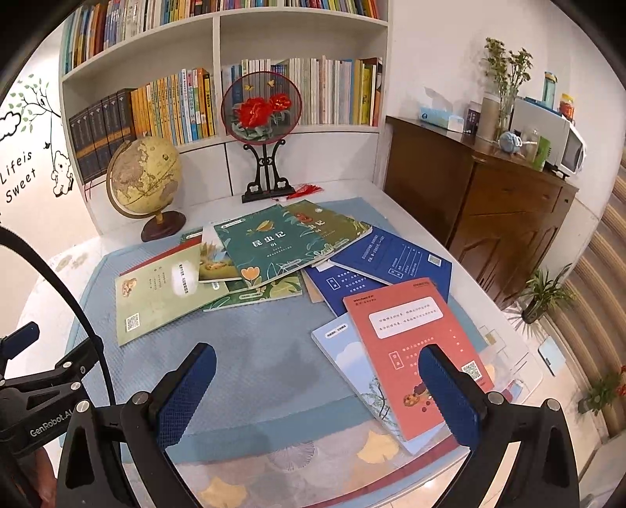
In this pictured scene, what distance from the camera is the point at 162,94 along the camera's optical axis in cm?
42.6

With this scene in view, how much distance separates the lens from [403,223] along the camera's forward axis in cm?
57.2

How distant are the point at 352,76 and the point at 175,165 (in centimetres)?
57.8

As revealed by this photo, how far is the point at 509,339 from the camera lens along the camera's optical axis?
0.317 m

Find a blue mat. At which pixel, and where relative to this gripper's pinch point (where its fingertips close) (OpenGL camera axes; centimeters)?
(254, 371), offset (-7.9, -9.4, -16.1)

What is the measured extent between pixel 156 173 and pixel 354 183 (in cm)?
58.6

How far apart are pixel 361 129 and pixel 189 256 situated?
2.008 ft

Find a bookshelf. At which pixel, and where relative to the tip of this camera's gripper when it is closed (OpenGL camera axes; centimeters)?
(218, 89), offset (-26.6, 54.7, -35.7)

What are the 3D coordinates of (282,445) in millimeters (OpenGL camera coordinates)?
(-37, -201, -225)

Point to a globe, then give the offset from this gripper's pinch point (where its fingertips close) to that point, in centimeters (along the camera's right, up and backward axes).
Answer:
(143,175), offset (-36.5, 24.3, -25.8)

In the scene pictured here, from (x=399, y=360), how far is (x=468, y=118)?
90.7cm

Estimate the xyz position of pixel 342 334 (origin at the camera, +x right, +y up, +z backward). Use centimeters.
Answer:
(4.0, -8.8, -32.8)

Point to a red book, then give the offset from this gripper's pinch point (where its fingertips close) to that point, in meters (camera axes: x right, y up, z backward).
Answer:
(407,348), offset (0.128, -0.070, -0.175)

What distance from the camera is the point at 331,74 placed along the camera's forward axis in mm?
541

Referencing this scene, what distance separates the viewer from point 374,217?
57.9cm

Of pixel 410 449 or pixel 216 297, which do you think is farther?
pixel 216 297

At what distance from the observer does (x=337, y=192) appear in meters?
0.690

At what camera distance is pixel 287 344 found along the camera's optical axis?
321 millimetres

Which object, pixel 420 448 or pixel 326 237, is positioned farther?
pixel 326 237

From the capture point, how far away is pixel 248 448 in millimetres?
217

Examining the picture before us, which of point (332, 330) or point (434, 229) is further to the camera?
point (434, 229)

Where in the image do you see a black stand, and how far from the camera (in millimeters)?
[265, 193], 665 millimeters

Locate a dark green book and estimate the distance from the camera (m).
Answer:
[281,242], 0.465 m
